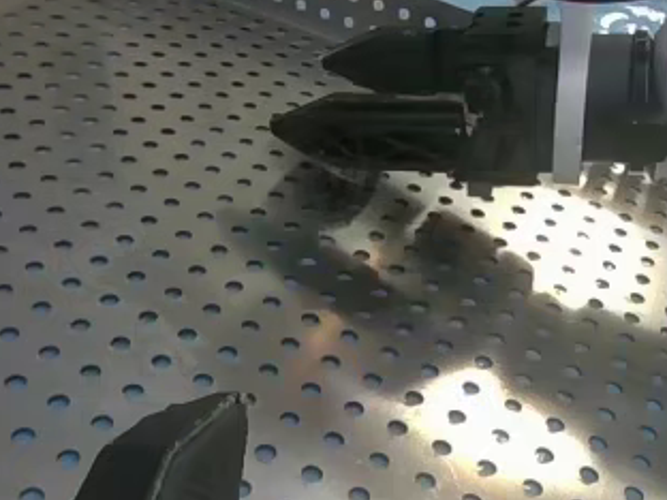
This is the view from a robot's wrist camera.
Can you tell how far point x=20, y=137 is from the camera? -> 36.5 cm
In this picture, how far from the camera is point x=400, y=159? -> 32.8 cm
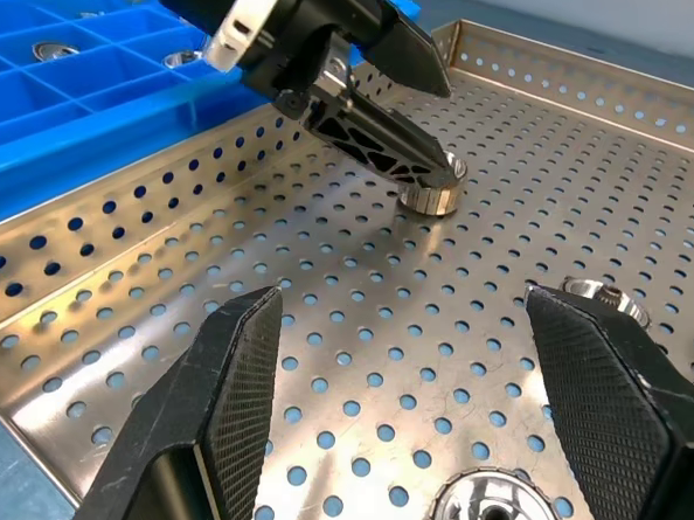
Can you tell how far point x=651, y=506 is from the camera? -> 6.2 cm
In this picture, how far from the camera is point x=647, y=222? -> 26.8 cm
